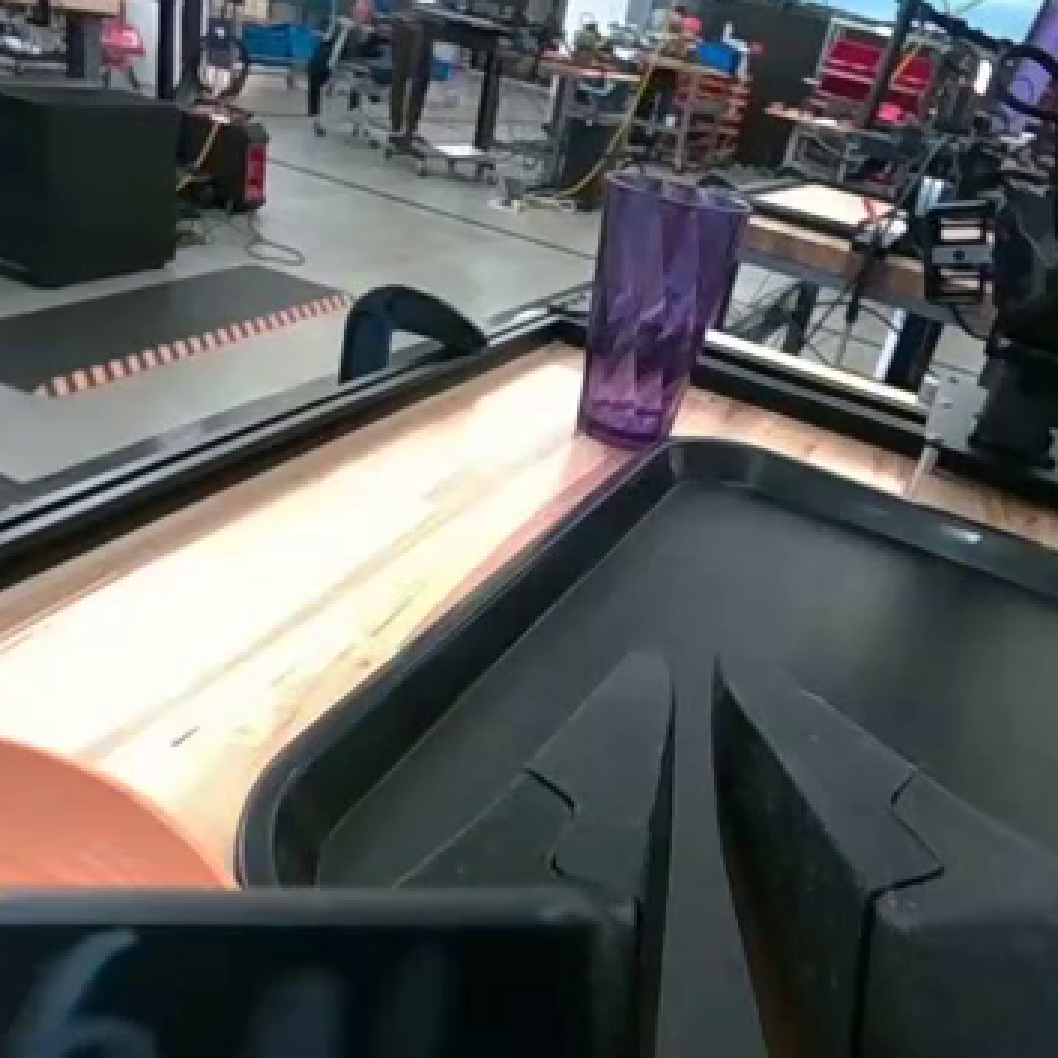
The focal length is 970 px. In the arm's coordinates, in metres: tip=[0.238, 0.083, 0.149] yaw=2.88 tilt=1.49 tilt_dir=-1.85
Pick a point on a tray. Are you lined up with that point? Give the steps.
Tray: pixel (1047, 694)
Going straight down, the gripper lands: below the image
Error right in the image ≈ 0.228 m
Error up in the image ≈ 0.292 m
Image right, in the arm's axes = (cos(yaw), sin(yaw)) = (cos(2.88), sin(2.88)) = (-0.966, 0.259)
Image up, in the arm's axes = (-sin(yaw), cos(yaw)) = (-0.259, -0.966)
Move = error right * image right + error up * image up = 0.228 * (-0.966, 0.259) + 0.292 * (-0.259, -0.966) = (-0.296, -0.223) m
Goal = tip + move = (0.238, 0.083) + (-0.296, -0.223) = (-0.058, -0.140) m
Distance to move = sqrt((-0.296)^2 + (-0.223)^2) = 0.371 m
Lined up (within 0.02 m)? 0.371 >= 0.02, so no
